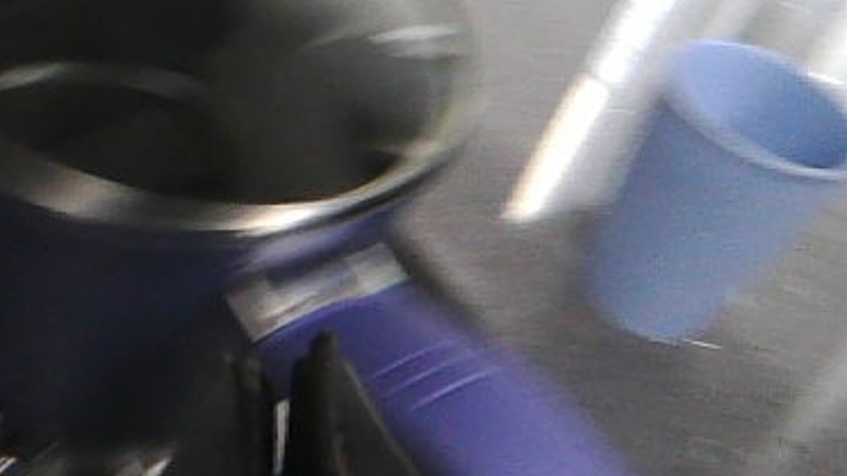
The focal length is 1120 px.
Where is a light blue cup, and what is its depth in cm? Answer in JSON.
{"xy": [711, 228], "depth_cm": 42.7}
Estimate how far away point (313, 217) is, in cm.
25.1
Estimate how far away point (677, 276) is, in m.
0.45
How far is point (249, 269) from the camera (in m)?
0.25
